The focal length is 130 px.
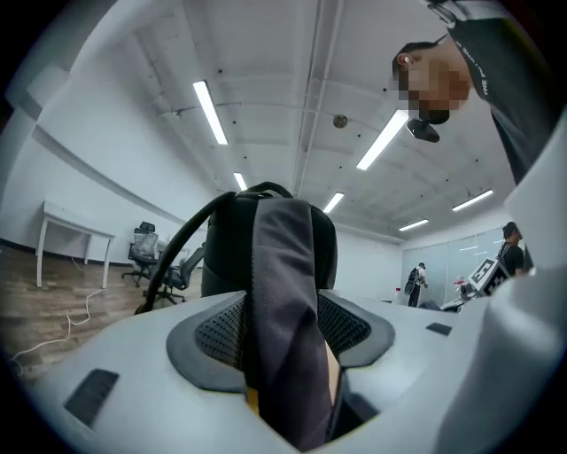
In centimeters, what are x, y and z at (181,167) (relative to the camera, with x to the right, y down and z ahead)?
(-263.0, -151.5, 277.8)

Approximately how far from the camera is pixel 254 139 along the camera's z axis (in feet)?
9.038

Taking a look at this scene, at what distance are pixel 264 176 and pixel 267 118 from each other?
1.981 m

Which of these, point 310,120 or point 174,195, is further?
point 174,195

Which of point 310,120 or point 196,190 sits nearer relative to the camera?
point 310,120

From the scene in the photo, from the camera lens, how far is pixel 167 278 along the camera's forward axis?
4.412 feet

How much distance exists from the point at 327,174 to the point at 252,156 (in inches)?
85.35

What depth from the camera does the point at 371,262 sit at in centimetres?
480.8

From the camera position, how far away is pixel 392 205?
420.3 centimetres

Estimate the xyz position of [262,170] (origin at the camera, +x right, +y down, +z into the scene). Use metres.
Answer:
(-0.643, -1.677, 3.846)

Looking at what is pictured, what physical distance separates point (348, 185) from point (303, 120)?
259.1cm

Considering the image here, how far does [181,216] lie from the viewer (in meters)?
3.255

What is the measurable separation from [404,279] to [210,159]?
844.8 centimetres

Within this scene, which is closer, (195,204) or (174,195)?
(174,195)

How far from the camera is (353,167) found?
314.4 centimetres

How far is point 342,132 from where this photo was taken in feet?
7.553

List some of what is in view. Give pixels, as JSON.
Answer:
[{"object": "backpack", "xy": [265, 238]}]

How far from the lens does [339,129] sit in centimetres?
225.9
